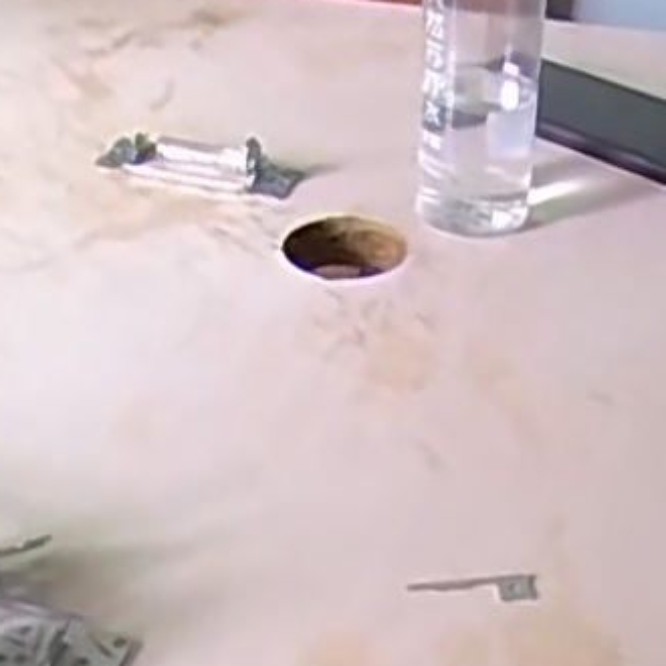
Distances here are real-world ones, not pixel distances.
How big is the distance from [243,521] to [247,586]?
3.3cm

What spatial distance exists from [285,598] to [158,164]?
0.32 metres

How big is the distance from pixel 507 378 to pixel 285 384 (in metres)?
0.09

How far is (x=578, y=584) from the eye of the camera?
1.393 feet

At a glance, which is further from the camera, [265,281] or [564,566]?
[265,281]

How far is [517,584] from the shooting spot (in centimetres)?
42.5

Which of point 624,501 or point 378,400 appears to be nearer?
point 624,501

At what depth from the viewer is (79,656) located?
40.0cm

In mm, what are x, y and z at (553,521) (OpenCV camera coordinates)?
(79, 67, 448)

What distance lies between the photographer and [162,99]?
0.76 m

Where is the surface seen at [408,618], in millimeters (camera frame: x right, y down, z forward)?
(25, 94, 416)

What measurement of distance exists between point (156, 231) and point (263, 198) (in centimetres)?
5.8

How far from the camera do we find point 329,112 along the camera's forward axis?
2.507 feet

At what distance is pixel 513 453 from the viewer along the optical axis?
0.49m

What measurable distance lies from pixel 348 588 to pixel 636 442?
13.5 centimetres

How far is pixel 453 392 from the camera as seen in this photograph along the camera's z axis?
520mm

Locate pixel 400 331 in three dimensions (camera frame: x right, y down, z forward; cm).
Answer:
(2.9, 0.0, 55.5)

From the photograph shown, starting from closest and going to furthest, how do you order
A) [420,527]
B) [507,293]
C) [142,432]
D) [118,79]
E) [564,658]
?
[564,658], [420,527], [142,432], [507,293], [118,79]

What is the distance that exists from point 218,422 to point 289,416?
0.091ft

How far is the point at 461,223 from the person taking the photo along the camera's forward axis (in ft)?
2.07

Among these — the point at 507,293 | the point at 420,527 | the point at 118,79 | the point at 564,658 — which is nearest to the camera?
the point at 564,658

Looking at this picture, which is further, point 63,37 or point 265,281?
point 63,37

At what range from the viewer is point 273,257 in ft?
1.99
